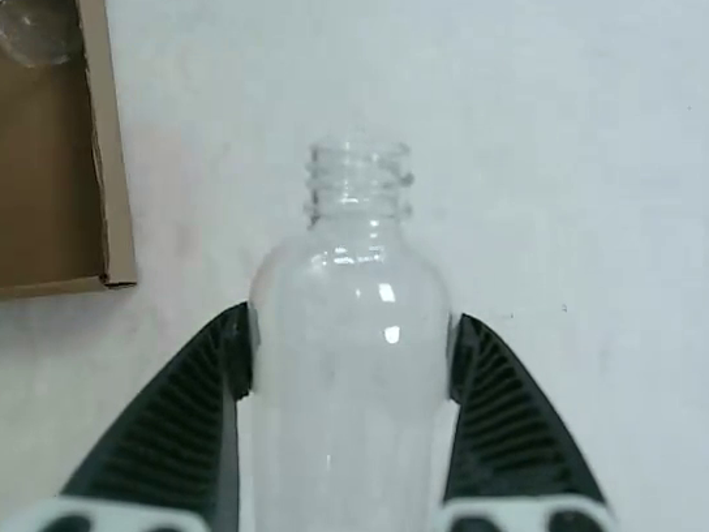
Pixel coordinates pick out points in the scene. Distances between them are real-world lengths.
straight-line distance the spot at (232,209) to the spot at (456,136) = 12 centimeters
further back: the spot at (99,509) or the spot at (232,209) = the spot at (232,209)
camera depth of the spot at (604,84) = 31 centimeters
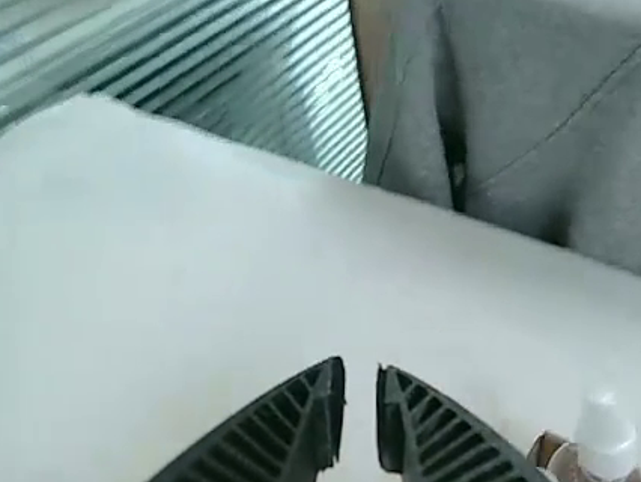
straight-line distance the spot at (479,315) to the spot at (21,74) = 61 centimeters
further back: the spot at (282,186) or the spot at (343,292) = the spot at (282,186)
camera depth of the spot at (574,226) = 50 centimeters
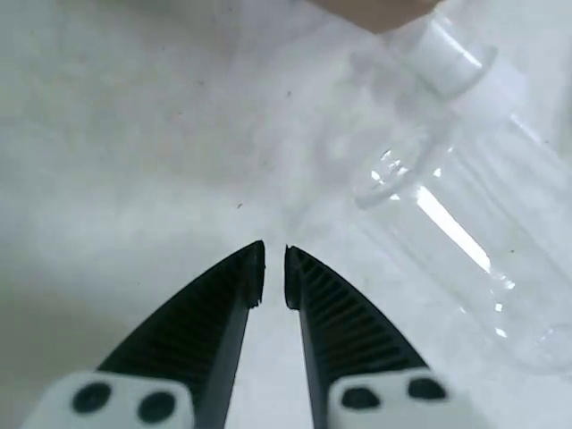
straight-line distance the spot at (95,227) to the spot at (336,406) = 12 centimeters
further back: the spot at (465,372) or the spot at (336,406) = the spot at (465,372)
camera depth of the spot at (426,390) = 8 centimeters
